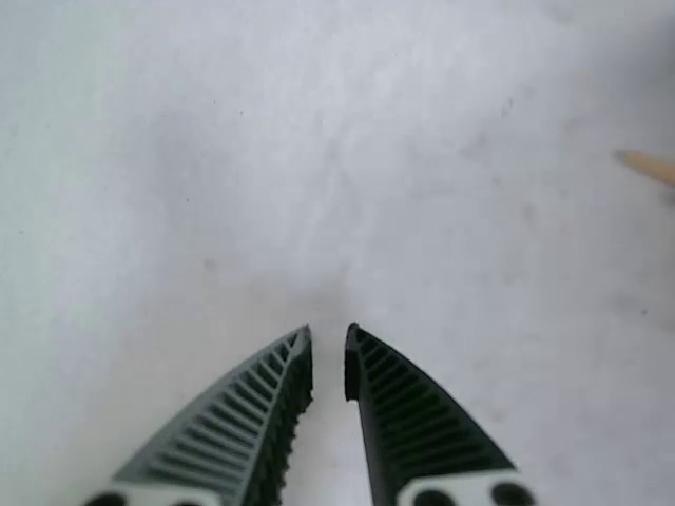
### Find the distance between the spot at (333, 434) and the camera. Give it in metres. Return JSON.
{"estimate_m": 0.152}

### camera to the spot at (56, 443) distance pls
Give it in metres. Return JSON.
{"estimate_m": 0.175}

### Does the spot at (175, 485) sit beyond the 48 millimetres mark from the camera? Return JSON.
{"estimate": true}

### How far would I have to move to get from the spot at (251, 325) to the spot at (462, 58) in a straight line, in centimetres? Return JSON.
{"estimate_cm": 12.1}

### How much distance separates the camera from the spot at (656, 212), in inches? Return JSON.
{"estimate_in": 5.7}

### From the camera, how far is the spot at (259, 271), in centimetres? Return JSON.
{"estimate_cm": 17.1}

